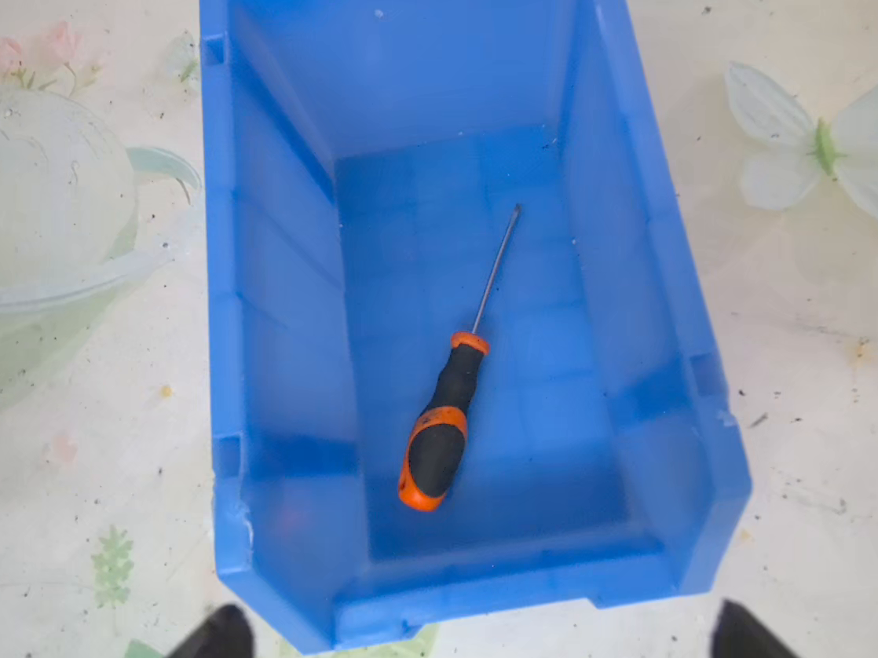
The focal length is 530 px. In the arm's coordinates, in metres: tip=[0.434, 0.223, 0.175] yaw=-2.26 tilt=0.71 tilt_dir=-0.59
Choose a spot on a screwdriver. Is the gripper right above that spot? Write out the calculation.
Screwdriver: pixel (448, 405)
Spot straight below the gripper: (504, 528)
Gap right in the picture ≈ -0.024 m
Gap up in the picture ≈ 0.051 m
Picture right, in the arm's axes = (cos(yaw), sin(yaw)) = (cos(-2.26), sin(-2.26)) = (-0.636, -0.772)
Picture up, in the arm's axes = (-sin(yaw), cos(yaw)) = (0.772, -0.636)
Move = gap right × picture right + gap up × picture up = -0.024 × (-0.636, -0.772) + 0.051 × (0.772, -0.636) = (0.055, -0.014) m
Target = tip + move = (0.434, 0.223) + (0.055, -0.014) = (0.489, 0.209) m
Distance to move = √(0.055² + (-0.014)²) = 0.057 m
Lined up (within 0.02 m)? 0.057 ≥ 0.02, so no
